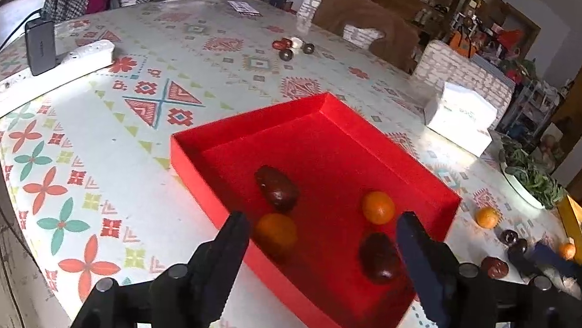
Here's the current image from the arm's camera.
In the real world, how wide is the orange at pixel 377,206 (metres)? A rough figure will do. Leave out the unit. 0.03
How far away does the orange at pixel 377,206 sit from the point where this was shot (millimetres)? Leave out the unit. 251
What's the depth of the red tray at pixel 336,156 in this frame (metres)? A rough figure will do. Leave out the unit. 0.33
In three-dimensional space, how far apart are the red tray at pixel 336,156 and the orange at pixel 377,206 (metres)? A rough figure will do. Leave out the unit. 0.10
